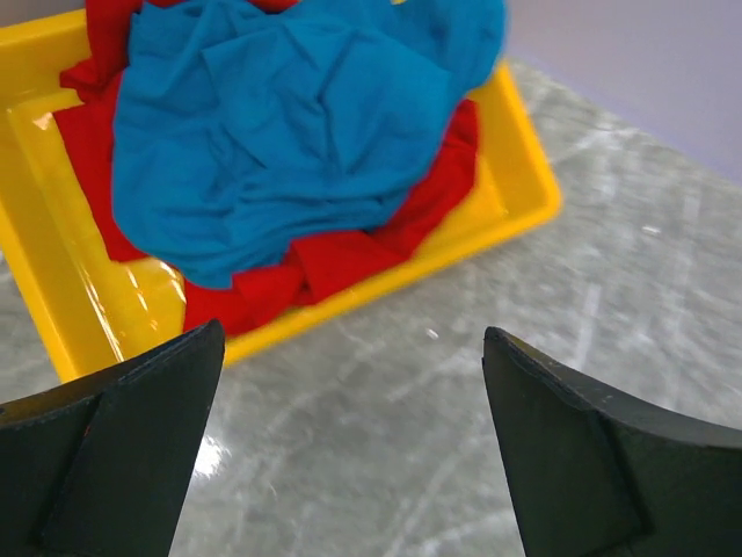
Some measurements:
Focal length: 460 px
1. Would shoving the yellow tray near (101, 312) rightward bring it closer to the middle of the picture?
yes
2. Which side, left or right, should the arm veer to avoid clipping the yellow tray near (101, 312)?
right
